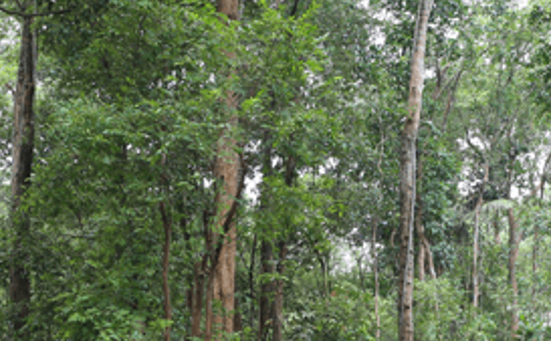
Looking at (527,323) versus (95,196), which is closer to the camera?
(95,196)

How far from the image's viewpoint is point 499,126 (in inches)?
955

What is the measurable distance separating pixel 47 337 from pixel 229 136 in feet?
23.0

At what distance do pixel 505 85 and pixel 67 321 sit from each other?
15181 mm

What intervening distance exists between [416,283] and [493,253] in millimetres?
7863

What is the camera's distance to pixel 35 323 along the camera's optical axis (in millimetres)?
13576

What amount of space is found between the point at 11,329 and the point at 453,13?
10647 millimetres

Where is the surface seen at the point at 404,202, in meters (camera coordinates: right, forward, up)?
(2.23, 14.16, -0.56)

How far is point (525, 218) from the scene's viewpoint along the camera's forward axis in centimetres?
2261

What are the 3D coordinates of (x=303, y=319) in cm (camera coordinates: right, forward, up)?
(61, 1757, -318)

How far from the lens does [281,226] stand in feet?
38.3

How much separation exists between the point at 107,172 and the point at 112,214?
2.24 ft

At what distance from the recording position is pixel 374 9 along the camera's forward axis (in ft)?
58.7

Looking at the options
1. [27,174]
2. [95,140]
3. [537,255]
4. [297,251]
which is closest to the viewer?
[95,140]

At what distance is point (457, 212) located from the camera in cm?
2481

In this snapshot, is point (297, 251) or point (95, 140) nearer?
point (95, 140)

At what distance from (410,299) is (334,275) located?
9.98m

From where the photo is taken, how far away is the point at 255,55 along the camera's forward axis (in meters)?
10.8

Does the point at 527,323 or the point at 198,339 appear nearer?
the point at 198,339

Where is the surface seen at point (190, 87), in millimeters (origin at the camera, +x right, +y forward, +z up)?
(-1019, 10645, 1010)

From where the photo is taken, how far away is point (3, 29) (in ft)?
68.5

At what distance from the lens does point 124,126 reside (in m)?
9.97

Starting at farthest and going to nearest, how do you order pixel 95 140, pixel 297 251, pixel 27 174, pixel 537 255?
pixel 537 255 > pixel 297 251 > pixel 27 174 > pixel 95 140
